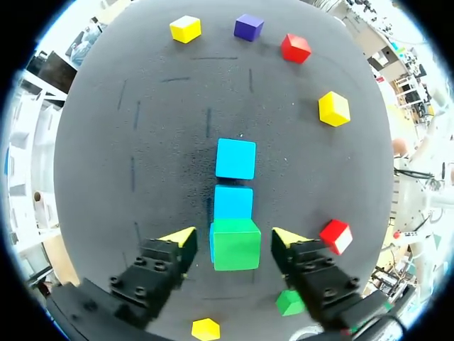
How wide is the blue cube at (x=235, y=160), so I know how far to open the claw in cm? Answer in JSON.
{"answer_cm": 2.9}
The blue cube at (x=235, y=160) and the green cube at (x=237, y=237): which is further from the camera? Answer in JSON.
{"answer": "blue cube"}
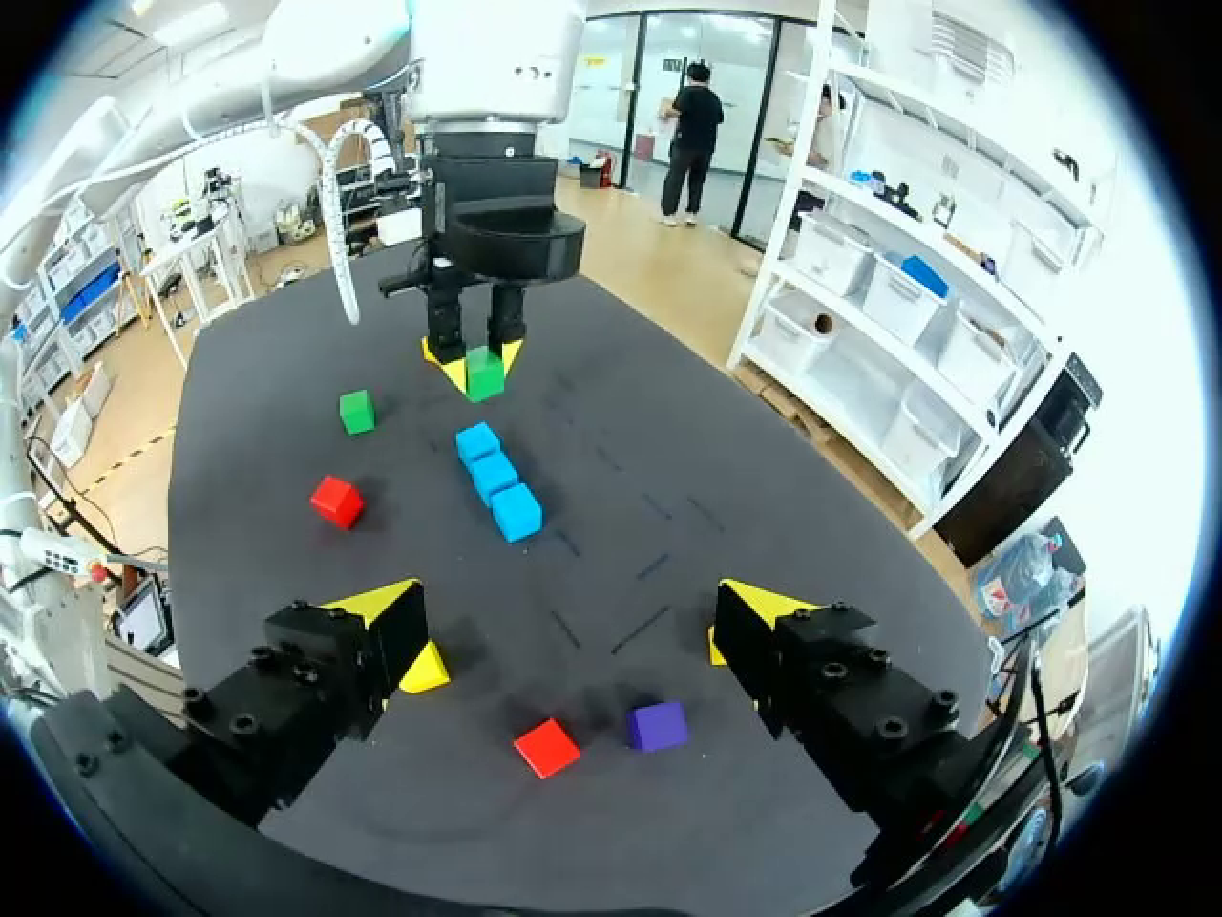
The purple cube at (x=655, y=726) and the green cube at (x=485, y=371): which is further from the camera? Answer in JSON.
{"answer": "green cube"}
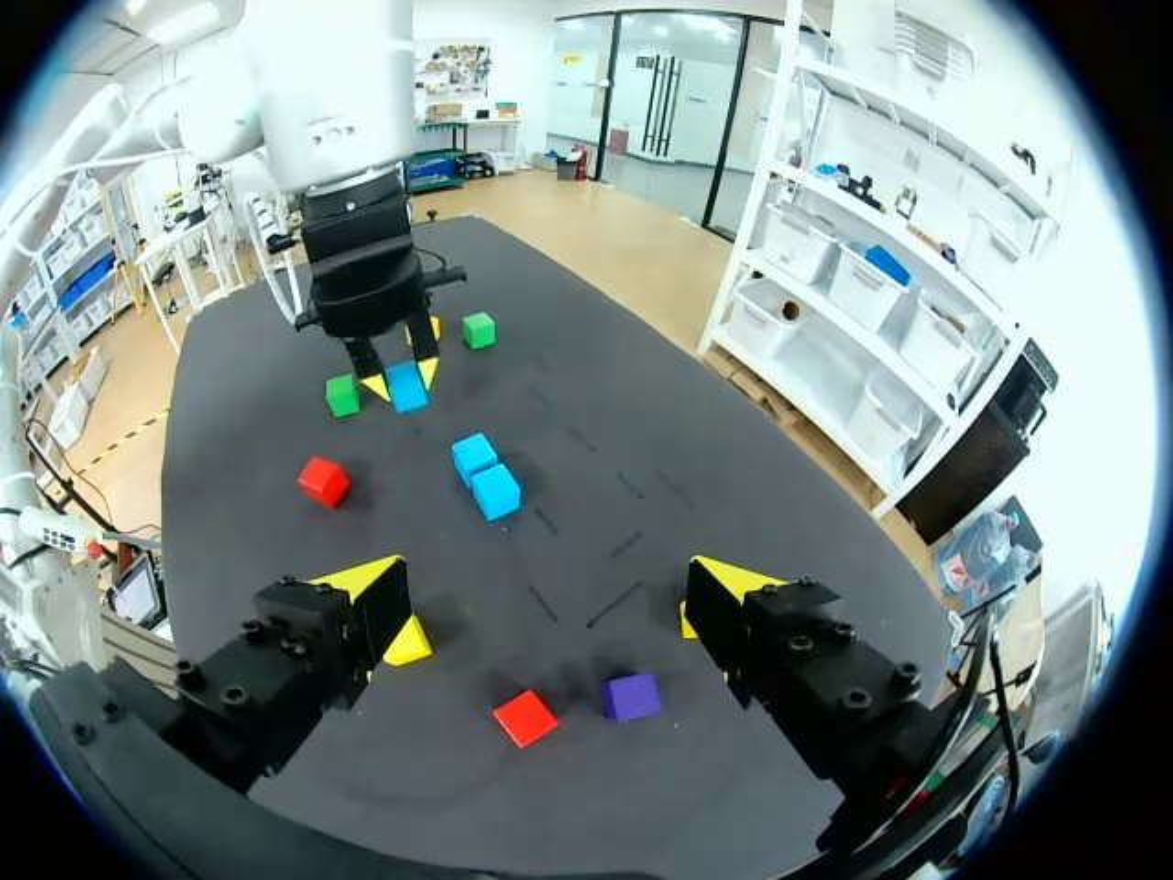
The green cube at (x=479, y=325) and the purple cube at (x=629, y=697): which is further from the camera? Answer in JSON.
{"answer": "green cube"}
